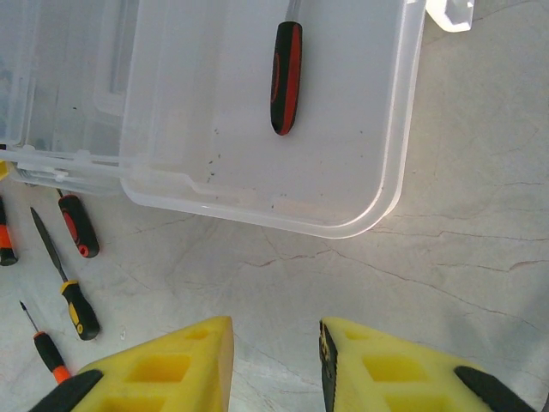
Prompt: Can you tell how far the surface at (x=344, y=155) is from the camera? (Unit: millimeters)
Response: 203 mm.

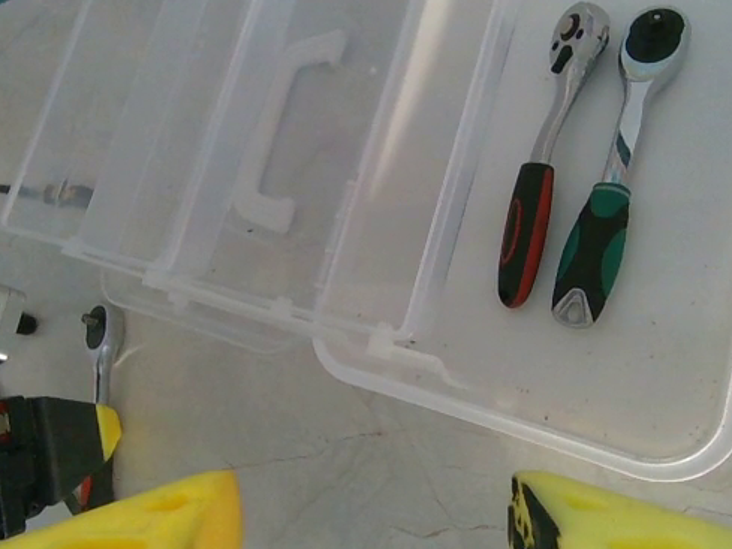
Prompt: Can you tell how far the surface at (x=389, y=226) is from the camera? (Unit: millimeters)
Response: 323 mm.

